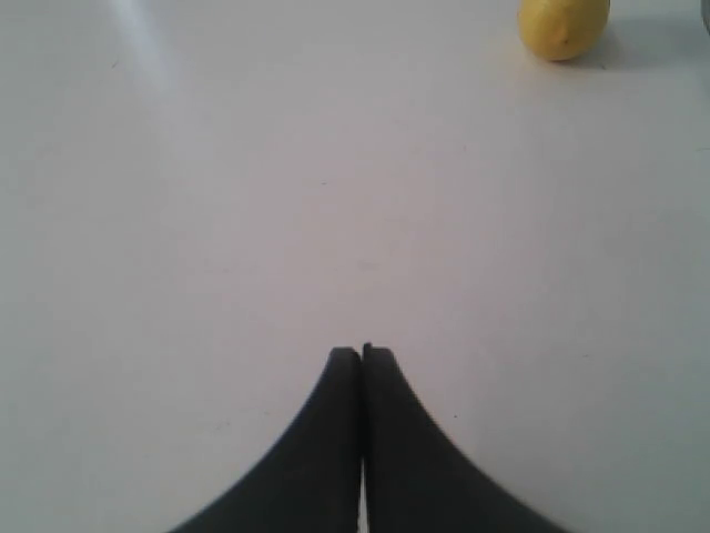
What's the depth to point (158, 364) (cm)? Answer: 24.8 centimeters
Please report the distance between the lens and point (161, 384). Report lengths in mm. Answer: 241 millimeters
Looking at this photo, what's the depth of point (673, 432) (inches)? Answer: 8.1 inches
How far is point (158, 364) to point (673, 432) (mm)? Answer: 212 millimeters
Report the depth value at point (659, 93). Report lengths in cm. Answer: 34.2 centimeters
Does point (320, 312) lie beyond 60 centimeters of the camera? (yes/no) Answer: no
